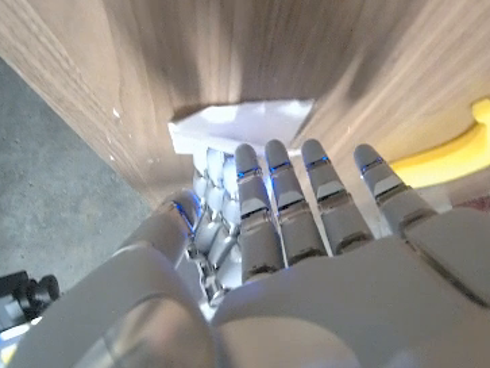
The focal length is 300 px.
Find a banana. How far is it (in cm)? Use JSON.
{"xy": [447, 150], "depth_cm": 30.0}
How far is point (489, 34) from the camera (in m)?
0.165
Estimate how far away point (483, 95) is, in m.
0.227
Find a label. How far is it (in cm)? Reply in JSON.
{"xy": [240, 123], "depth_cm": 22.4}
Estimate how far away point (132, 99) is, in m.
0.184
